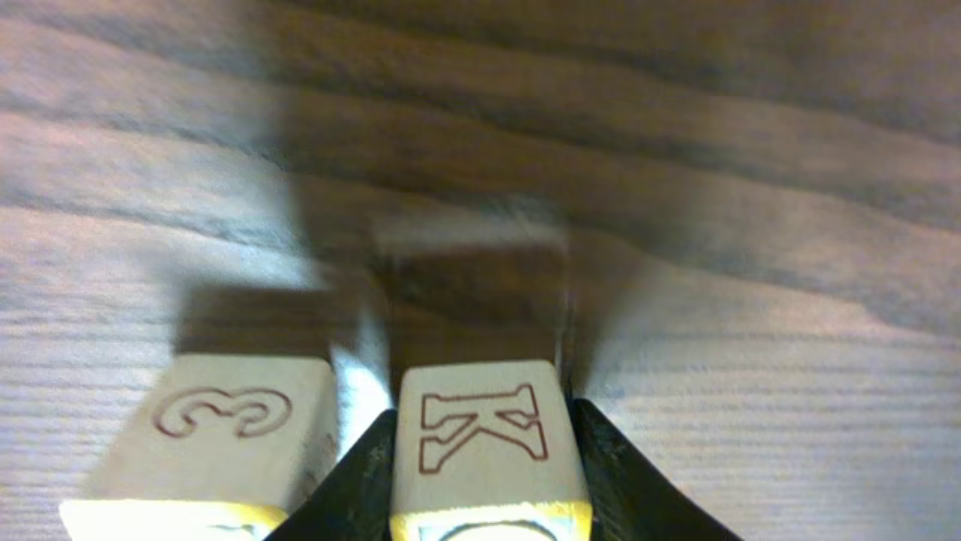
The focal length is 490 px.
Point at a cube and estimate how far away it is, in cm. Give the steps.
Position in the image: (488, 474)
Opposite edges: (395, 450), (577, 450)
Apparent size = 577 - 395 = 182 px
Actual size: about 2.9 cm
Distance from the camera = focal length * actual size / apparent size = 490 * 2.9 / 182 = 7.8 cm
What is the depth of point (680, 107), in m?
0.071
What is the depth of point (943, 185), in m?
0.079
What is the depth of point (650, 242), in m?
0.082
